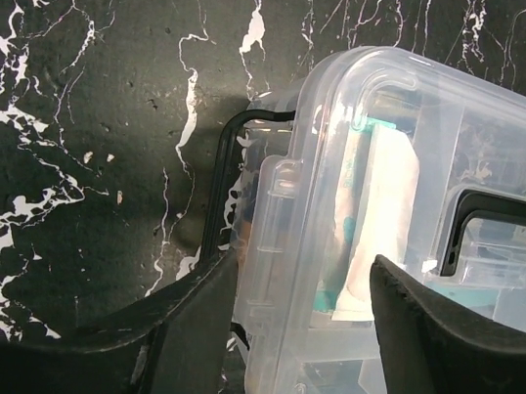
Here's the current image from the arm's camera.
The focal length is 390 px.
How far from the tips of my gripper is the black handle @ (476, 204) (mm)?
85
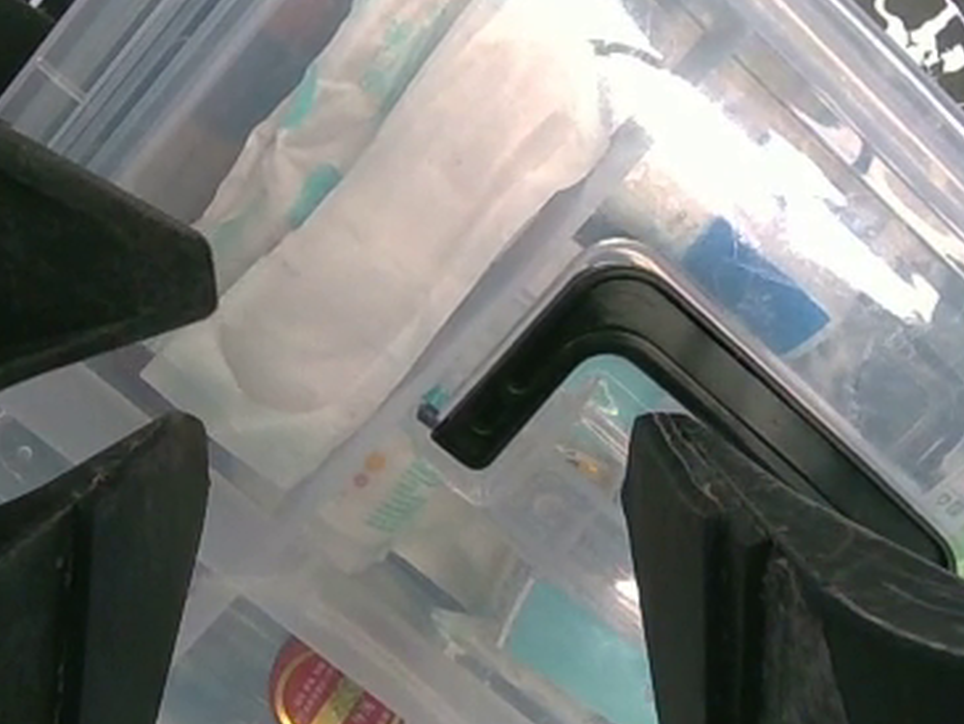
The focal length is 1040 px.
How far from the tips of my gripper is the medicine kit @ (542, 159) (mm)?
43
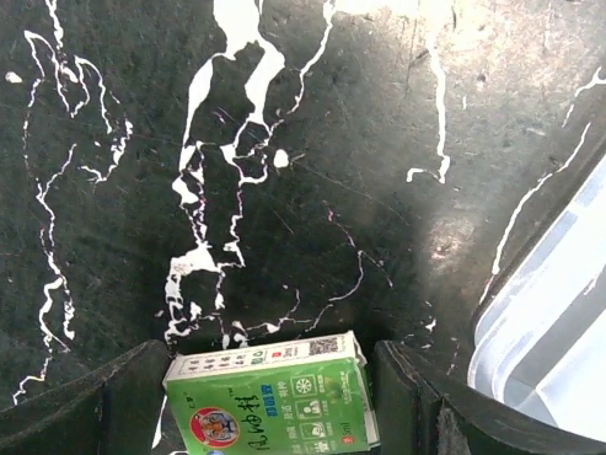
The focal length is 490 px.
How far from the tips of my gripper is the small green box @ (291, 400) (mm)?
19
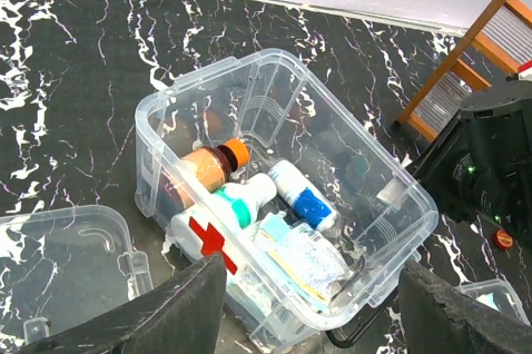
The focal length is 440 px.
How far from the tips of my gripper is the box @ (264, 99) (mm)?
315
